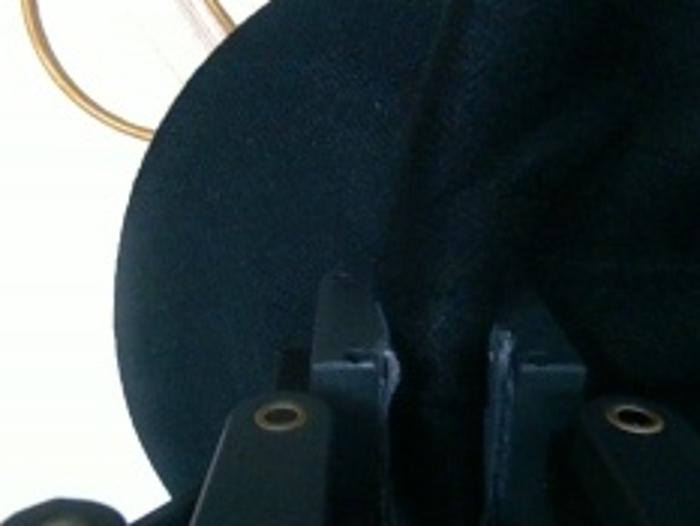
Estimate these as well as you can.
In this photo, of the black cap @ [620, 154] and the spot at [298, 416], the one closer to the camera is the spot at [298, 416].
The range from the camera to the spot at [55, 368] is 30.1 cm.
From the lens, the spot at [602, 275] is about 10.7 cm away.
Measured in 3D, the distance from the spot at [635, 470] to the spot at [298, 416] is 3.6 cm.
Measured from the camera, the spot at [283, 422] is 7.5 cm away.
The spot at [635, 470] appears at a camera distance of 6.2 cm.
